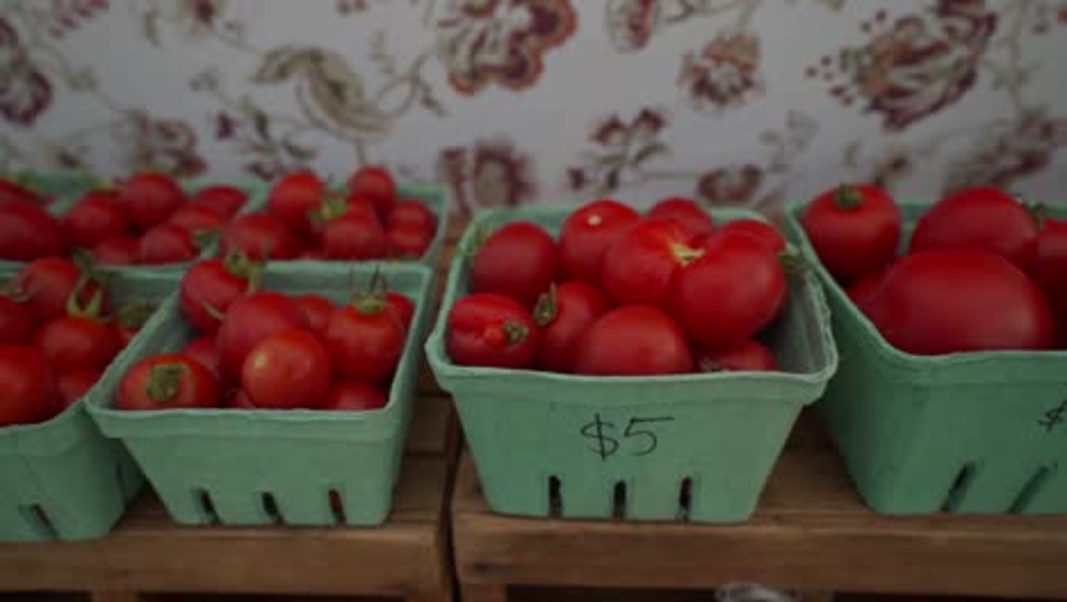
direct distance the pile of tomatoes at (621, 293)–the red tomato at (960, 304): 13 centimeters
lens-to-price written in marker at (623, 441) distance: 47 centimeters
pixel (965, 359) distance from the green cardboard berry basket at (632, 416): 12 centimeters
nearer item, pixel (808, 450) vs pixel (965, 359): pixel (965, 359)
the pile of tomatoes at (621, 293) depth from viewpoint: 50 centimeters
